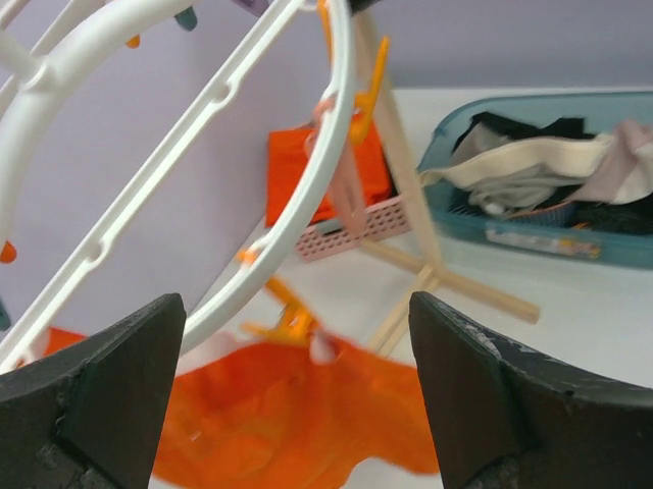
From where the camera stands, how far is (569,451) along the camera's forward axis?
0.063 metres

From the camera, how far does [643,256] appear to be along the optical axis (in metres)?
0.499

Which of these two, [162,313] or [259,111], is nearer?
[162,313]

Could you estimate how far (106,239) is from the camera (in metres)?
0.219

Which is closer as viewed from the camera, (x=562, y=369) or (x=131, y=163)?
(x=562, y=369)

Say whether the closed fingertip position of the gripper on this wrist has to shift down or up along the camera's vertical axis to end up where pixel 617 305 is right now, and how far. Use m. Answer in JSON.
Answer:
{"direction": "down", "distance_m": 0.050}

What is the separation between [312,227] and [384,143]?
23.6 centimetres

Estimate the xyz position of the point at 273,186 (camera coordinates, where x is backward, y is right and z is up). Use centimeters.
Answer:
(-72.1, -8.8, 9.5)

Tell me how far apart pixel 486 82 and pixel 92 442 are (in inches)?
37.79

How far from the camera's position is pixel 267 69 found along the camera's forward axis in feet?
2.611

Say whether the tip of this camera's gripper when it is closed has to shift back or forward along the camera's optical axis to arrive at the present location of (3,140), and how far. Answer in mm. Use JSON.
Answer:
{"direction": "forward", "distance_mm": 81}

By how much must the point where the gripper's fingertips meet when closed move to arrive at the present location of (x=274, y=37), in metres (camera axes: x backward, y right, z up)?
(-0.074, -0.016, 0.125)

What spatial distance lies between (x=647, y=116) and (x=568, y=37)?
0.242 metres

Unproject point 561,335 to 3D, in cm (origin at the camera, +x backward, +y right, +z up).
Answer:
(-51.9, 26.8, -10.5)

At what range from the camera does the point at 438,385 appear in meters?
0.118

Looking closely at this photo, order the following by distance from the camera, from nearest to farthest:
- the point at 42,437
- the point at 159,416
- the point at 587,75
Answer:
the point at 42,437 → the point at 159,416 → the point at 587,75

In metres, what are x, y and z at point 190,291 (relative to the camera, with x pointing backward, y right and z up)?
(-0.759, -0.240, -0.083)

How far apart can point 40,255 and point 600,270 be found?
708 mm

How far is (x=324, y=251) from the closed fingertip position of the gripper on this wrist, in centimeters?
56.6

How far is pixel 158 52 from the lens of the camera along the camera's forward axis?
632 millimetres

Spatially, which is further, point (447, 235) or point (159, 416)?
point (447, 235)

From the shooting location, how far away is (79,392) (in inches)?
2.99

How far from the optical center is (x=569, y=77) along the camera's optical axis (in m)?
0.803

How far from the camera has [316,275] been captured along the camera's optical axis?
0.712 metres

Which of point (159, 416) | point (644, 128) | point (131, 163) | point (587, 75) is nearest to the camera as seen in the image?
point (159, 416)

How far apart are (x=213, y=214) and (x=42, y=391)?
28.21 inches

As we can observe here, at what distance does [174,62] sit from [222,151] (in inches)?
6.28
